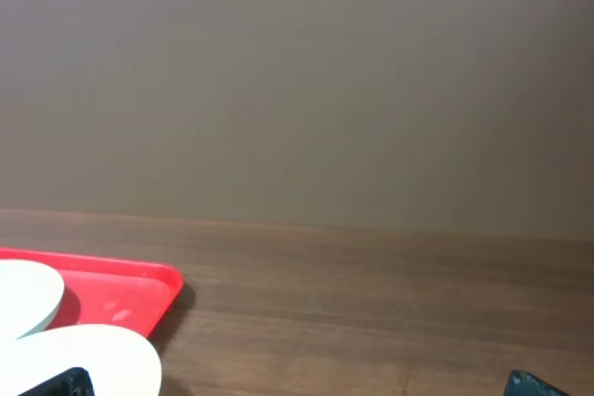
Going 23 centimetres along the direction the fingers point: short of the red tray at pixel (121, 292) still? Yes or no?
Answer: yes
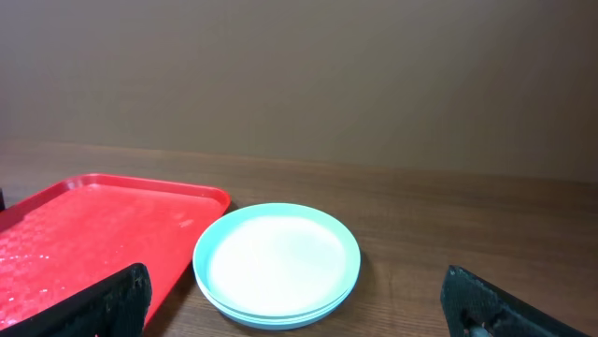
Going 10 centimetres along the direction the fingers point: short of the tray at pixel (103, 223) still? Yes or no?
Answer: yes
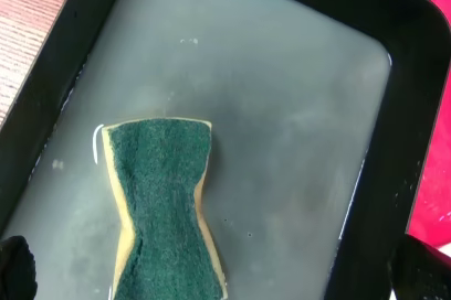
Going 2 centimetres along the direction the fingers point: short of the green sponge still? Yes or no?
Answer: yes
